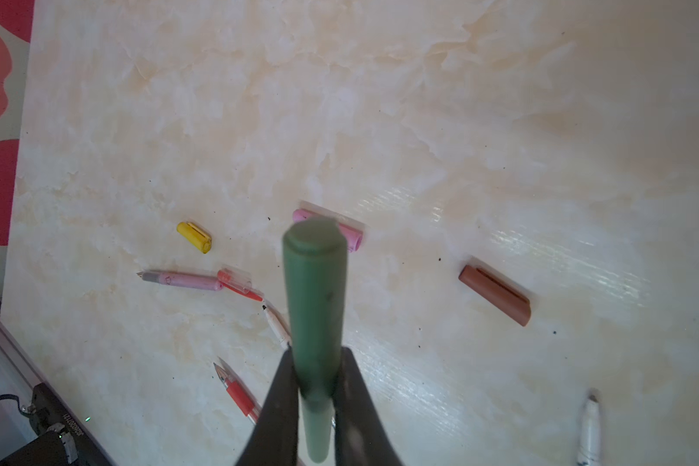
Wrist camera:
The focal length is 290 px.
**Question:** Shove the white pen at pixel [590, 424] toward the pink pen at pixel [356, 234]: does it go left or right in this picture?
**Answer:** Left

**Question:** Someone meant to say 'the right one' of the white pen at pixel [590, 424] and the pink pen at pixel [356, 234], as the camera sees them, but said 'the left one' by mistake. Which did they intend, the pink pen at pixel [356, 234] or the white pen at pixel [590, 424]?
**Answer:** The white pen

